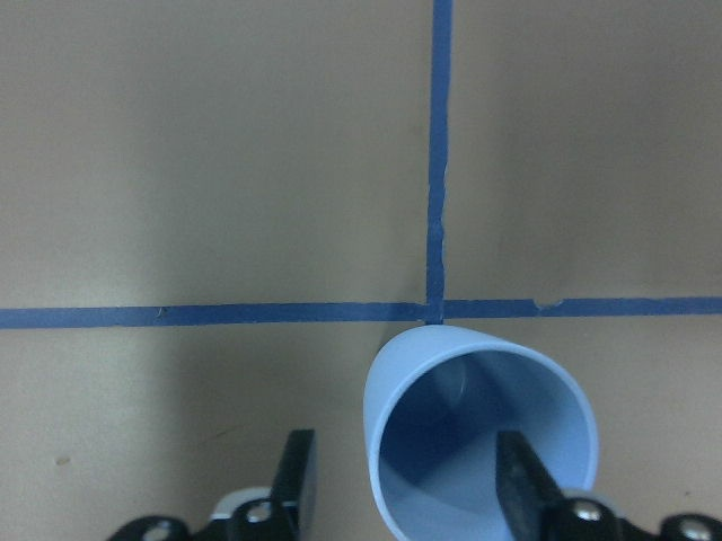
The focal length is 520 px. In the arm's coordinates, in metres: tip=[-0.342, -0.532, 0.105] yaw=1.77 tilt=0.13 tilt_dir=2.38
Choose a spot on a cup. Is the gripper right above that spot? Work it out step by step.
Cup: at (447, 386)
Going straight down, the gripper lands at: (366, 373)
Gap right in the picture ≈ 0.041 m
Gap up in the picture ≈ -0.007 m
Picture right, in the arm's axes = (cos(yaw), sin(yaw)) = (cos(1.77), sin(1.77)) = (-0.198, 0.980)
Picture up, in the arm's axes = (-sin(yaw), cos(yaw)) = (-0.980, -0.198)
Move = gap right * picture right + gap up * picture up = 0.041 * (-0.198, 0.980) + (-0.007) * (-0.980, -0.198) = (-0.001, 0.042) m
New position = tip + move = (-0.342, -0.532) + (-0.001, 0.042) = (-0.343, -0.490) m
Distance to move = sqrt((-0.001)^2 + 0.042^2) = 0.042 m
Lined up (within 0.02 m)? 0.042 >= 0.02, so no
